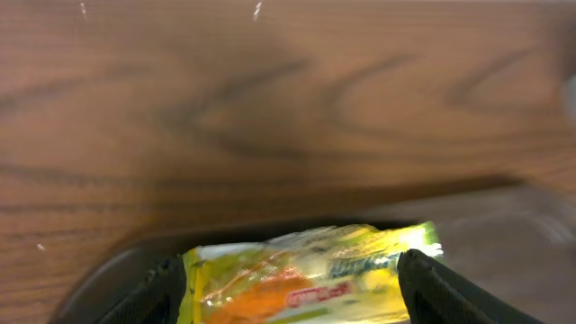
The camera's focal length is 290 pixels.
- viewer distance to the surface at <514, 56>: 25.6 centimetres
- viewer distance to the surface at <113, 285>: 13.9 centimetres
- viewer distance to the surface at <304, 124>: 19.3 centimetres
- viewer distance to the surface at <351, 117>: 20.2 centimetres
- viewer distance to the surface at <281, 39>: 21.6 centimetres
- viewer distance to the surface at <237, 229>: 16.1 centimetres
